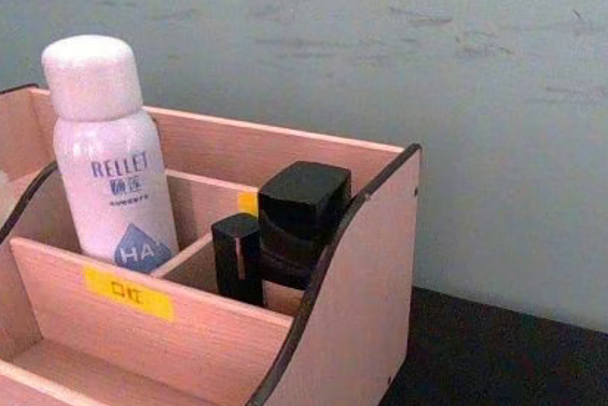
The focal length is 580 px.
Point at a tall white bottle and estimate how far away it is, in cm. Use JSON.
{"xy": [106, 140], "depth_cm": 23.8}
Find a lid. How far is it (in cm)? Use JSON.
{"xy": [89, 67], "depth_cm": 22.4}
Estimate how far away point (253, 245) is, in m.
0.247
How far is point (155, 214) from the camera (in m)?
0.265
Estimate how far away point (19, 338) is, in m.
0.293
